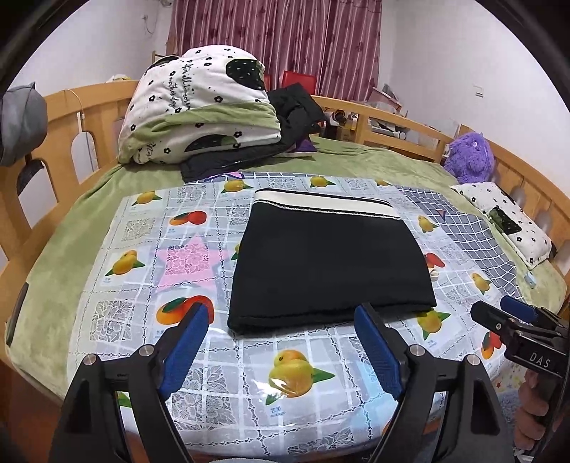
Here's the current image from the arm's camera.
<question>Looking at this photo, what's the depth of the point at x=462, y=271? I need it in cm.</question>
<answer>39cm</answer>
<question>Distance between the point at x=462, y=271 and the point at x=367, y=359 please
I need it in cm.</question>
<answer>37cm</answer>
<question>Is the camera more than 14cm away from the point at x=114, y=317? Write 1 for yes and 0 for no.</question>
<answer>1</answer>
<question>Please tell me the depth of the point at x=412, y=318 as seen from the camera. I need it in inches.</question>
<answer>12in</answer>
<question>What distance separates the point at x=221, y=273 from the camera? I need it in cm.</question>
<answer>34cm</answer>
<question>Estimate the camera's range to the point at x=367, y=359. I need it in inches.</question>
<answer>10in</answer>
